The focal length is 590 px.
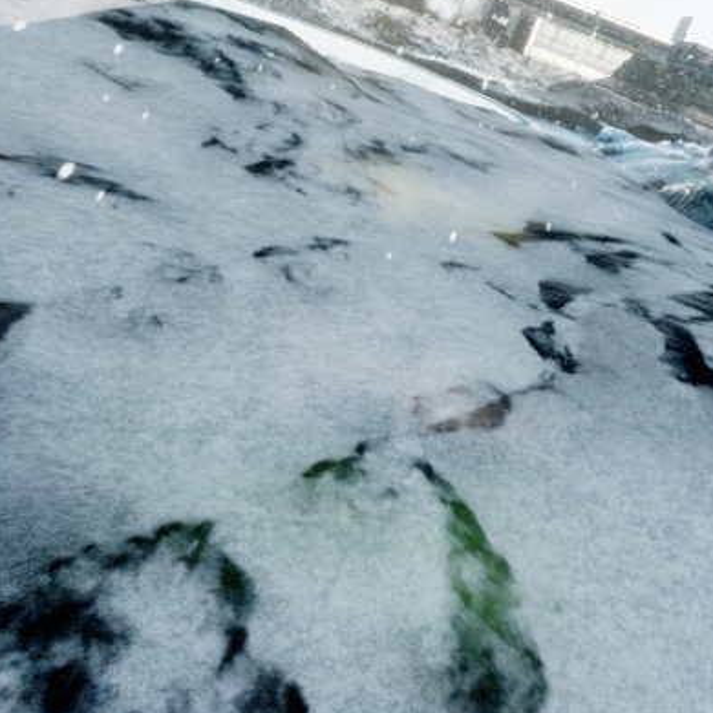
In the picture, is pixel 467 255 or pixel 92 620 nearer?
pixel 92 620

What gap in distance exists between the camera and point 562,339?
4316 millimetres

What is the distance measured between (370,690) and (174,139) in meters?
5.54

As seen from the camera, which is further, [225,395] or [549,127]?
[549,127]

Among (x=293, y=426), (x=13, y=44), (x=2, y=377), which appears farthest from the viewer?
(x=13, y=44)

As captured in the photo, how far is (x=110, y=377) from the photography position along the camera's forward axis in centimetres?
271

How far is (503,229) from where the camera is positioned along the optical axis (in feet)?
22.0

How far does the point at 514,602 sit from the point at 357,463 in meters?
0.85

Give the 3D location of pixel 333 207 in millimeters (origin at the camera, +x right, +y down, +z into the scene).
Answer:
(-198, -1422, 5439)

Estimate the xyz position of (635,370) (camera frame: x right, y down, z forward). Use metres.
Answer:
(2.09, 0.10, 4.21)

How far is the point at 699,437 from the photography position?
3778 mm

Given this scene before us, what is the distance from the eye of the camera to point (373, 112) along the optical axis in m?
9.61

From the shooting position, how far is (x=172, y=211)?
438 cm

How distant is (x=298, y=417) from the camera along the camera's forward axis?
114 inches

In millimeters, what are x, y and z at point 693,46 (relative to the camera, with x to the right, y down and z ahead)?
(24512, -22440, 37530)

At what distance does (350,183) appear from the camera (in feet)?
20.1

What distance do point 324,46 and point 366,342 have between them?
18619 millimetres

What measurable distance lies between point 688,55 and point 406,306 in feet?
153

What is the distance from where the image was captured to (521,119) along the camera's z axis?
17.8m

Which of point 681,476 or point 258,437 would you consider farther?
point 681,476

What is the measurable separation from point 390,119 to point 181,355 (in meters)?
7.83

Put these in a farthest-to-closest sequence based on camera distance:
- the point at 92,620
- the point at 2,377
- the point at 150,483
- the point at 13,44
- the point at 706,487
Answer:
1. the point at 13,44
2. the point at 706,487
3. the point at 2,377
4. the point at 150,483
5. the point at 92,620

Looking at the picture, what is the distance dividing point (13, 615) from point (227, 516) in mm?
693
